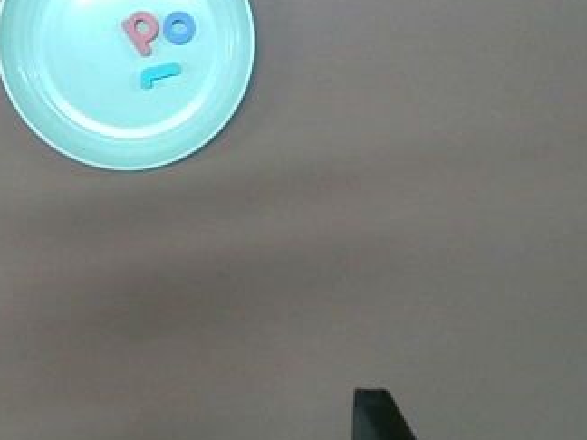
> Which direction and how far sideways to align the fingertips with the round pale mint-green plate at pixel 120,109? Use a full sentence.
The lateral shift required before the jaws line up with the round pale mint-green plate at pixel 120,109 is 1.9 in to the left.
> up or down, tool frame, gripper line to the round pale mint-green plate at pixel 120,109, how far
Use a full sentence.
Looking through the wrist camera, the vertical separation between the gripper's forward line and the round pale mint-green plate at pixel 120,109 is 2.0 in up.
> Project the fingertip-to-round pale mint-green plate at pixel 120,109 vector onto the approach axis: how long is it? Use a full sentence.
The remaining forward travel before the fingers are even with the round pale mint-green plate at pixel 120,109 is 15.8 in.
